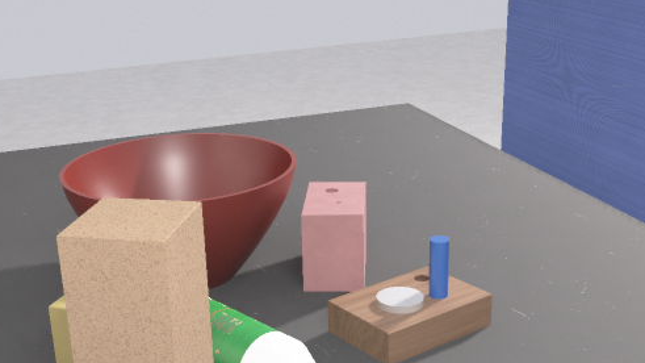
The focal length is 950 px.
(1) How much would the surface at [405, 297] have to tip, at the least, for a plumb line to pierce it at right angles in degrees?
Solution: 0
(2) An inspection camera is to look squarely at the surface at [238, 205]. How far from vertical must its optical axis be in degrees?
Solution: 76
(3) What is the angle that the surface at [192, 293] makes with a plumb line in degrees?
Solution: 0
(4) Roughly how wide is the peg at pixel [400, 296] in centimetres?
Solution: 3.8
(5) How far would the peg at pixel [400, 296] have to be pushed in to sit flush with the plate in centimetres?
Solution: 0.6
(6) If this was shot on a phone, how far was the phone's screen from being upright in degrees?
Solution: 18
